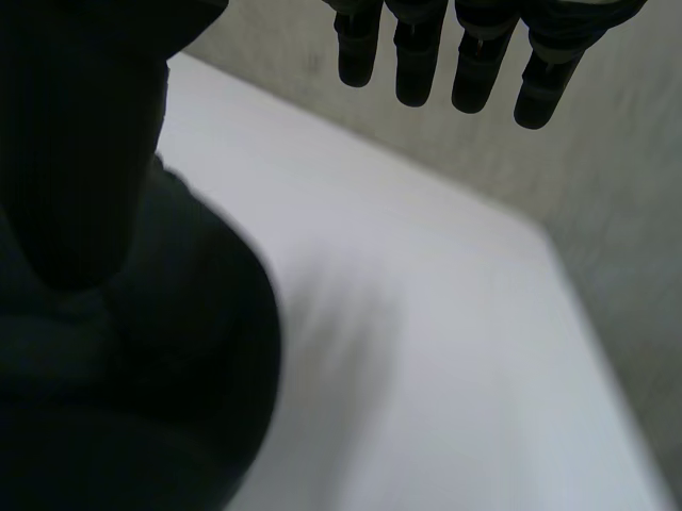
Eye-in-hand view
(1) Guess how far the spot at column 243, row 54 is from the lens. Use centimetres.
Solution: 64.7
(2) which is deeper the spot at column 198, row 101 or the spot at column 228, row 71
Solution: spot at column 228, row 71
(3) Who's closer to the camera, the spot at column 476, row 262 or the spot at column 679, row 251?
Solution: spot at column 476, row 262
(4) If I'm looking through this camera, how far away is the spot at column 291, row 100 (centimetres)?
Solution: 66.6
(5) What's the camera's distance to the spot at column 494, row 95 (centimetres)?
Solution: 60.2
